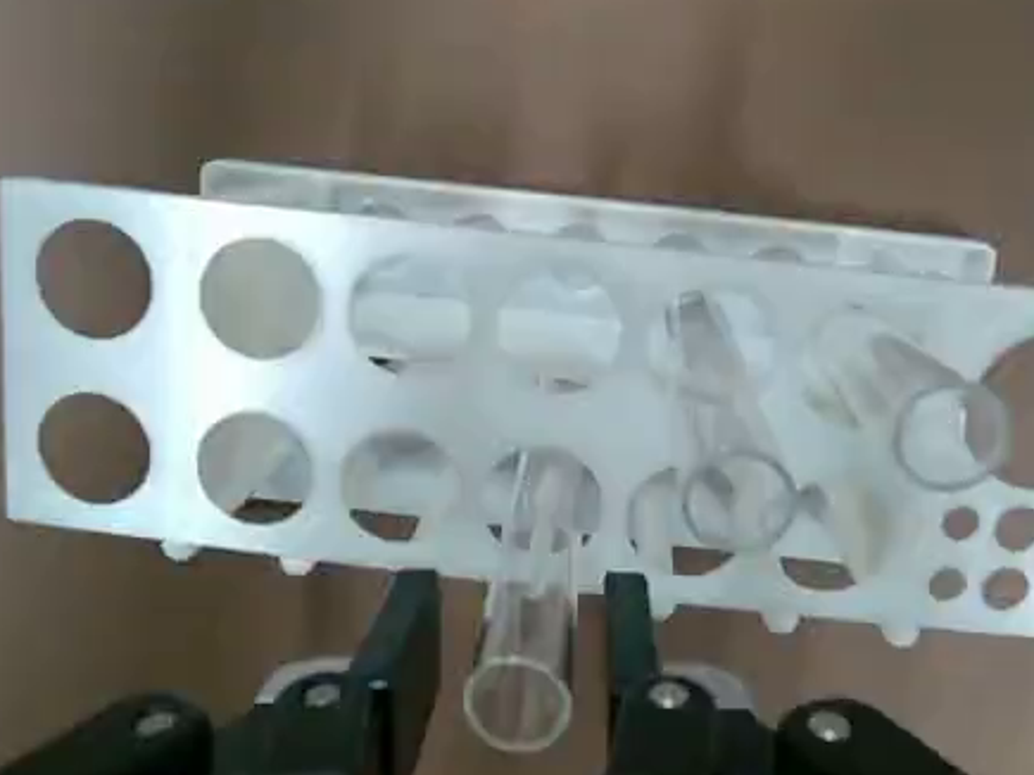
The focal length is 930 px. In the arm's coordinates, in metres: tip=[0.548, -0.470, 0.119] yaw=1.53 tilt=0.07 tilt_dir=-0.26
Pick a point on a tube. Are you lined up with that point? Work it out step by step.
Tube: pixel (531, 624)
Spot straight below the gripper: (523, 620)
Gap right in the picture ≈ 0.003 m
Gap up in the picture ≈ 0.008 m
Picture right, in the arm's axes = (cos(yaw), sin(yaw)) = (cos(1.53), sin(1.53)) = (0.041, 0.999)
Picture up, in the arm's axes = (-sin(yaw), cos(yaw)) = (-0.999, 0.041)
Move = gap right * picture right + gap up * picture up = 0.003 * (0.041, 0.999) + 0.008 * (-0.999, 0.041) = (-0.008, 0.003) m
New position = tip + move = (0.548, -0.470) + (-0.008, 0.003) = (0.540, -0.467) m
Length of the move = sqrt((-0.008)^2 + 0.003^2) = 0.009 m
Lined up (within 0.02 m)? 0.009 < 0.02, so yes
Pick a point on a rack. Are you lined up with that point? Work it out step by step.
Rack: pixel (593, 407)
Spot straight below the gripper: (523, 620)
Gap right in the picture ≈ 0.012 m
Gap up in the picture ≈ 0.032 m
Picture right, in the arm's axes = (cos(yaw), sin(yaw)) = (cos(1.53), sin(1.53)) = (0.041, 0.999)
Picture up, in the arm's axes = (-sin(yaw), cos(yaw)) = (-0.999, 0.041)
Move = gap right * picture right + gap up * picture up = 0.012 * (0.041, 0.999) + 0.032 * (-0.999, 0.041) = (-0.031, 0.013) m
New position = tip + move = (0.548, -0.470) + (-0.031, 0.013) = (0.517, -0.457) m
Length of the move = sqrt((-0.031)^2 + 0.013^2) = 0.034 m
Lined up (within 0.02 m)? 0.034 >= 0.02, so no
